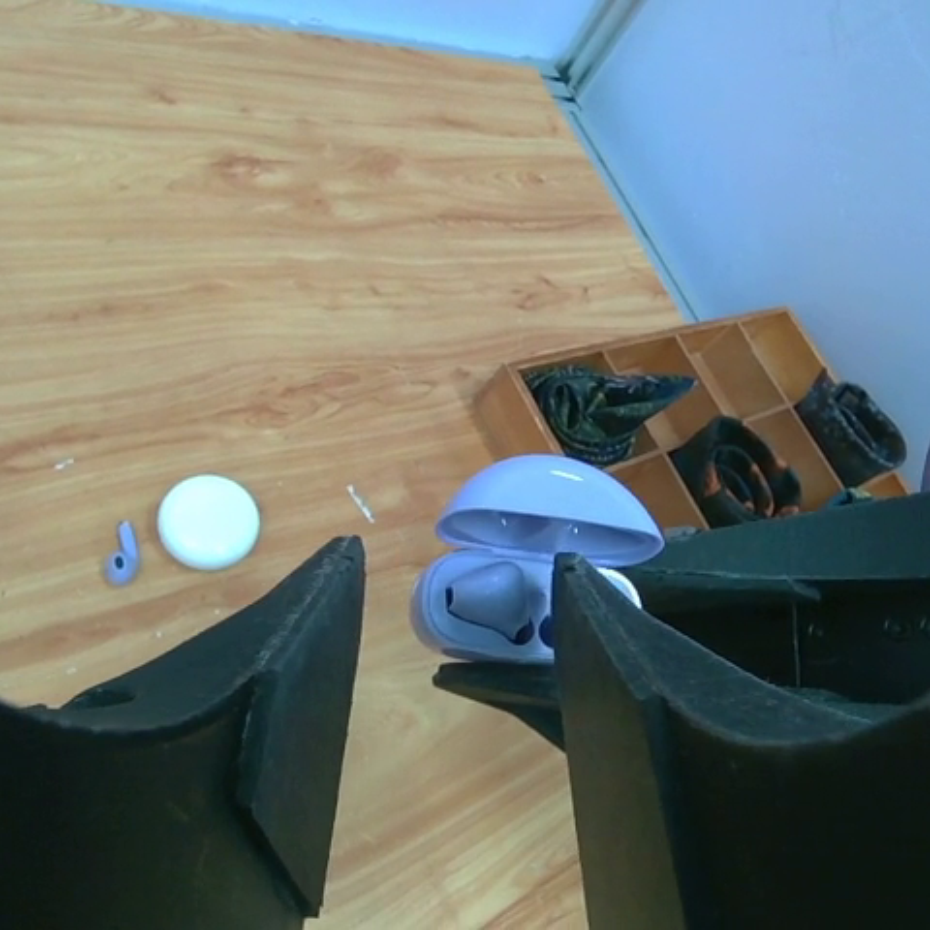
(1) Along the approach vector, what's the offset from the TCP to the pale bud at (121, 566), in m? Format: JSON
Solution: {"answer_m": 0.111}
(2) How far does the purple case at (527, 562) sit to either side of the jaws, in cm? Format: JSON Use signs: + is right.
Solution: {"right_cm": 1.5}
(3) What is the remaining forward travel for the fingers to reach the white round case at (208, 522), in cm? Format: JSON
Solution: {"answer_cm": 13.7}
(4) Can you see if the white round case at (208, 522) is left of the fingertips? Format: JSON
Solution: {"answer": true}
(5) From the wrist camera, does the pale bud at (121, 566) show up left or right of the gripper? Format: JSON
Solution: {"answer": "left"}
